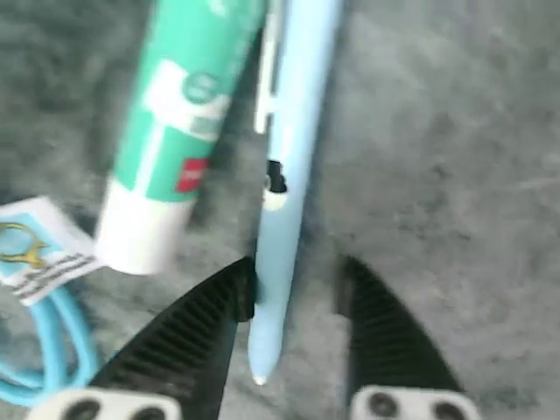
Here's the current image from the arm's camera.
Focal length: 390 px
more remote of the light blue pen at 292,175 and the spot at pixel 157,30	light blue pen at 292,175
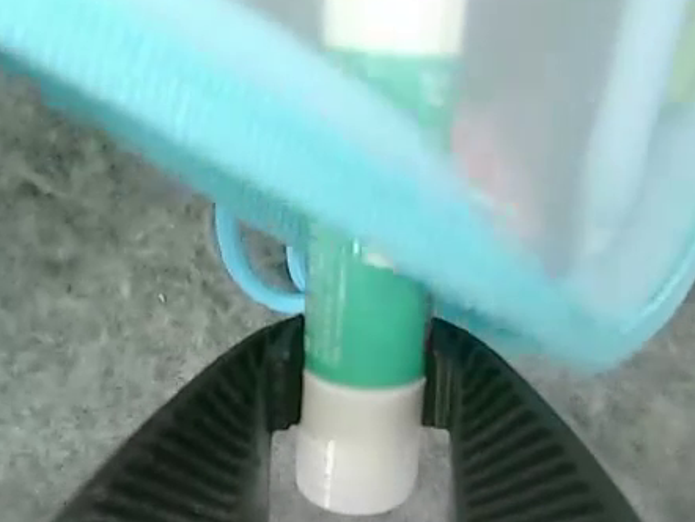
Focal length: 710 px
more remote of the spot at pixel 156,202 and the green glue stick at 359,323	spot at pixel 156,202
